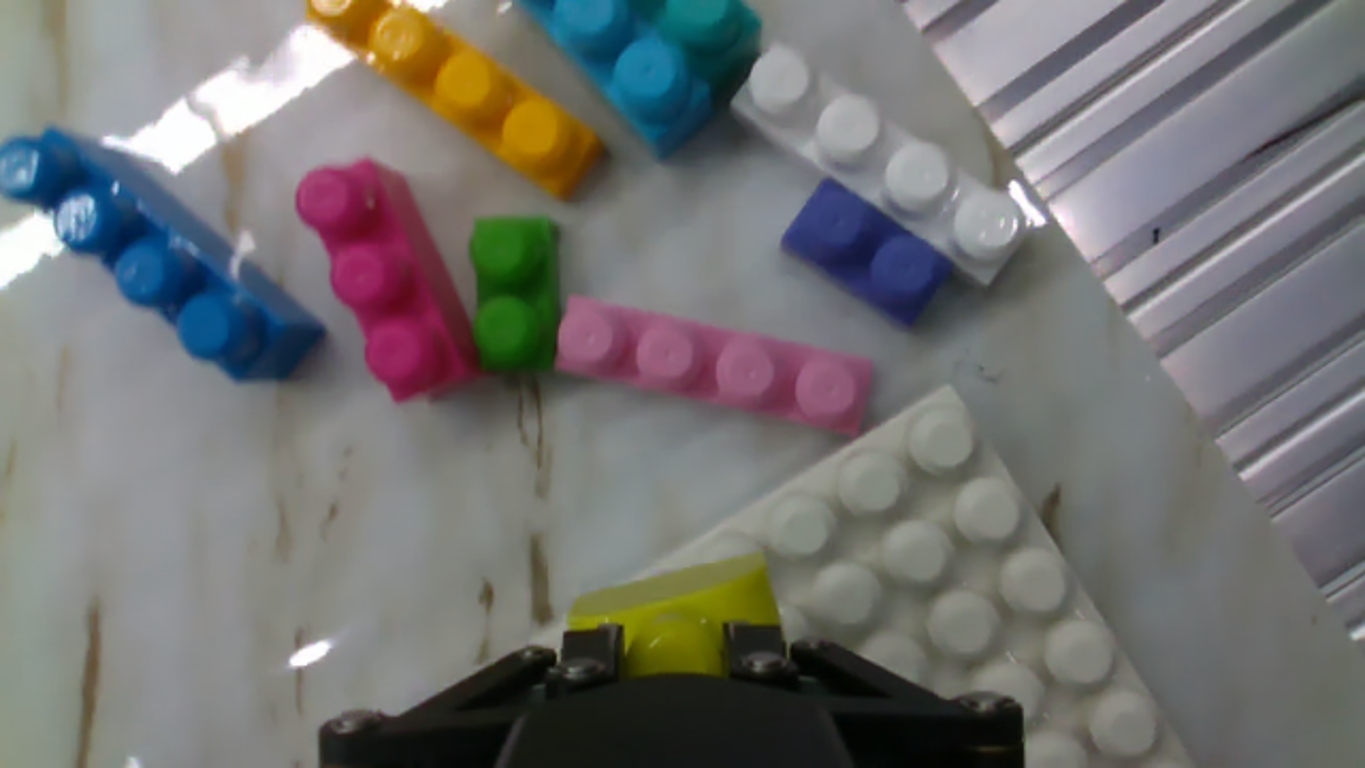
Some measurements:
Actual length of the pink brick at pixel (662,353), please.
about 4.8 in
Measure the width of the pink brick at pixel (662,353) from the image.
about 1.1 in
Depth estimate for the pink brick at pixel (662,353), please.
about 14.5 in
